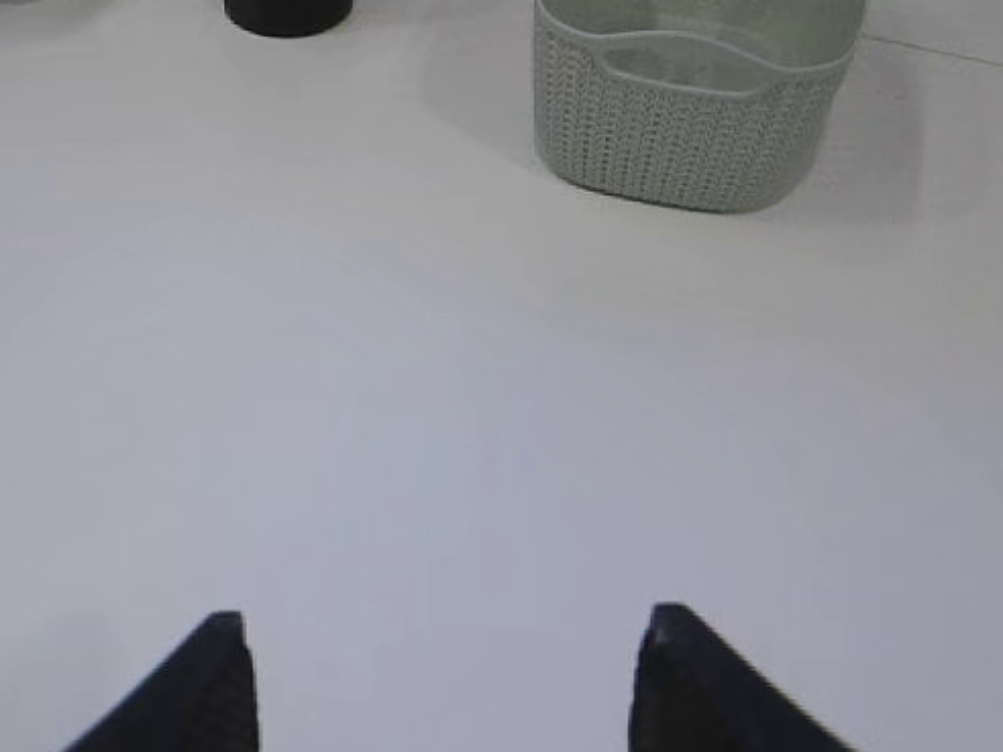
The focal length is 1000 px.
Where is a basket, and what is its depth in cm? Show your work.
Position in the image: (696, 84)
Opposite edges: (535, 94), (836, 94)
Size in the image = 836 - 535 = 301 px
Physical size ≈ 13.8 cm
Depth = focal length · physical size / size in the image = 1000 · 13.8 / 301 = 45.8 cm
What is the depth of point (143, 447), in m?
0.409
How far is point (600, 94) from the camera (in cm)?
46.9
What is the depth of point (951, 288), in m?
0.482
